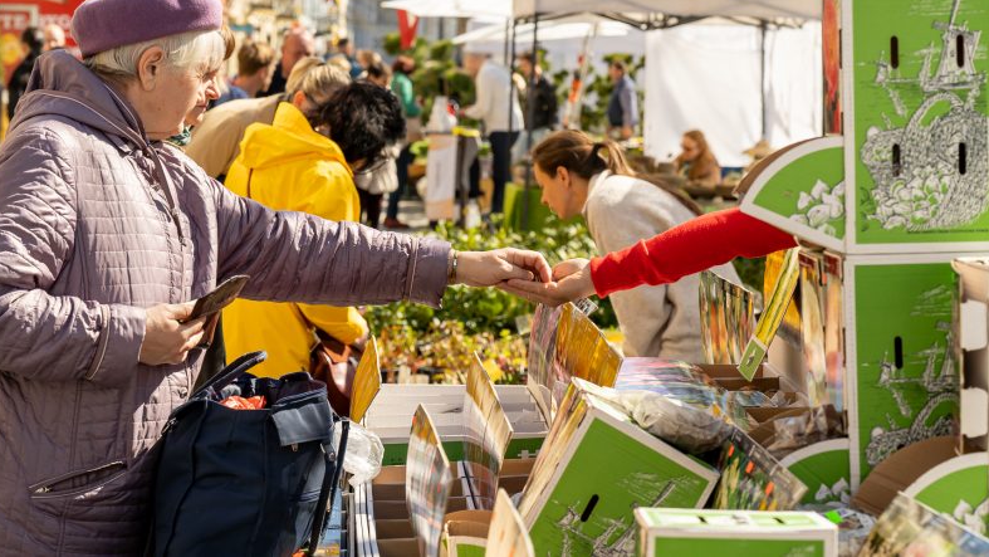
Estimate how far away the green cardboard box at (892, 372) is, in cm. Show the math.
Edges: (851, 256), (856, 488)
Actual size ~ 37.4 cm
Size in pixels = sqrt((856 - 851)**2 + (488 - 256)**2) = 232 px
Focal length ~ 1430 px
Depth = focal length * actual size / size in pixels = 1430 * 37.4 / 232 = 230.5 cm
